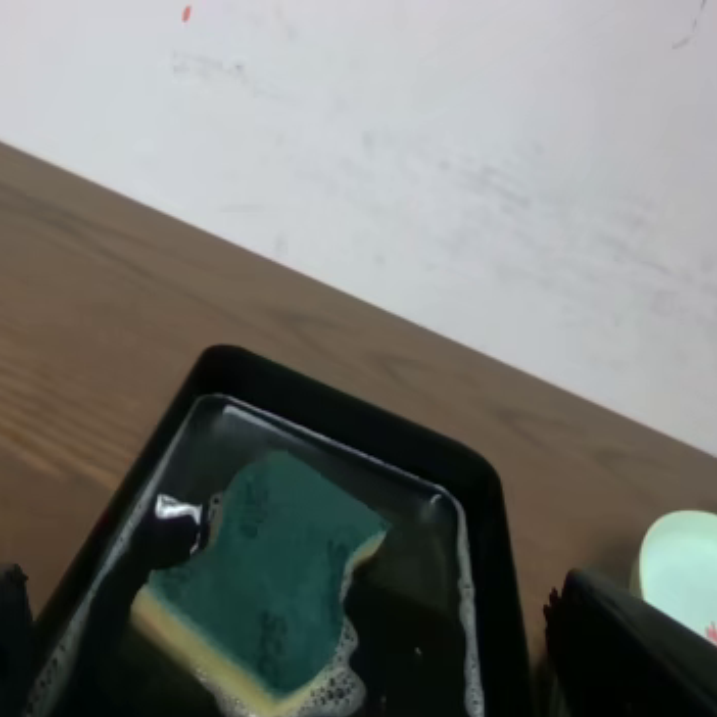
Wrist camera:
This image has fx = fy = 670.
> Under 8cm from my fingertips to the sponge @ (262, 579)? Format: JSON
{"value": false}
